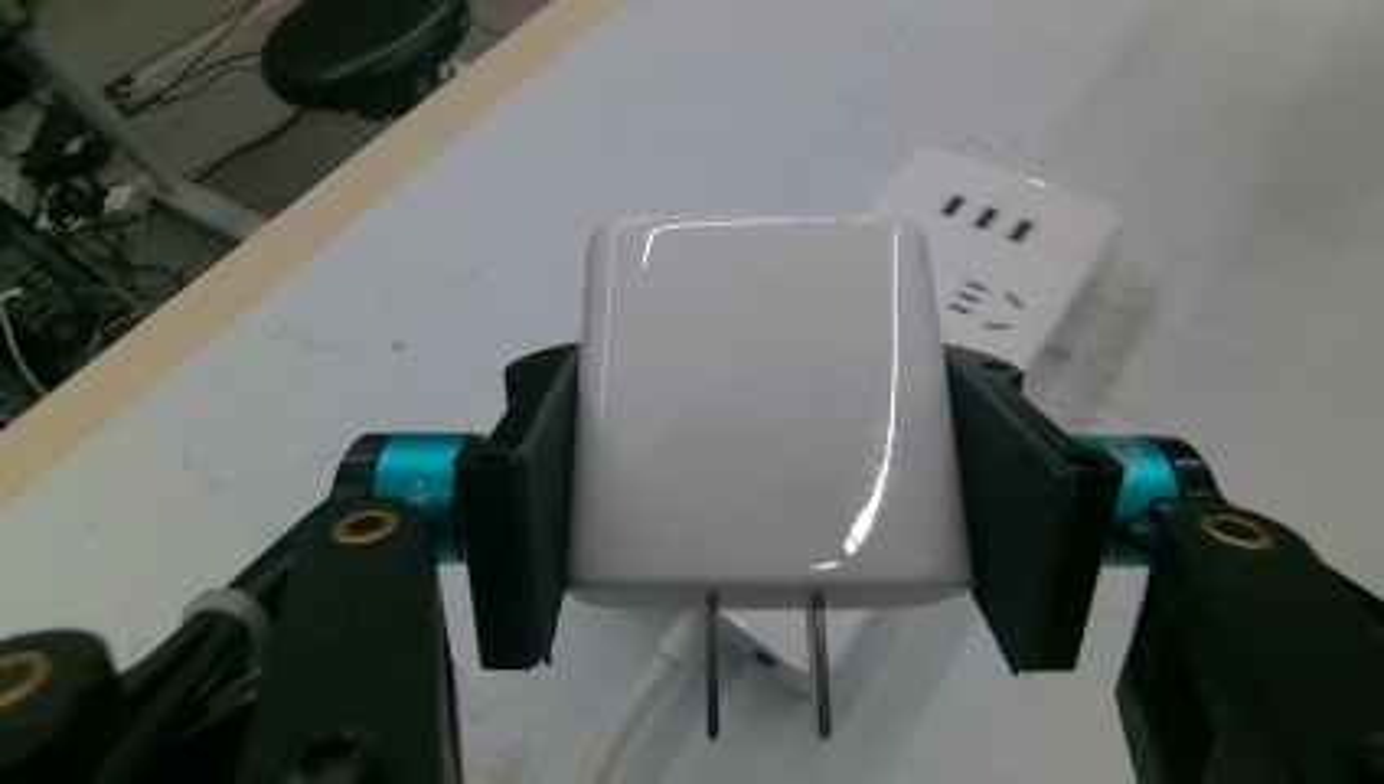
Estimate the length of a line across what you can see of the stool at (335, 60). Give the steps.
Actual size ≈ 25.7 cm
Endpoints: (262, 60), (445, 60)
Apparent size = 445 - 262 = 183 px
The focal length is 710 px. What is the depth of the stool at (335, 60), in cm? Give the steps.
Distance from the camera = focal length * actual size / apparent size = 710 * 25.7 / 183 = 99.7 cm
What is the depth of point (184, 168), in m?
1.619
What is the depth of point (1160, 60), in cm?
36.3
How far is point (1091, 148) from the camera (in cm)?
33.4
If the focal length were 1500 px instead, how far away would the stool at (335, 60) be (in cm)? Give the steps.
Distance from the camera = focal length * actual size / apparent size = 1500 * 25.7 / 183 = 210.7 cm
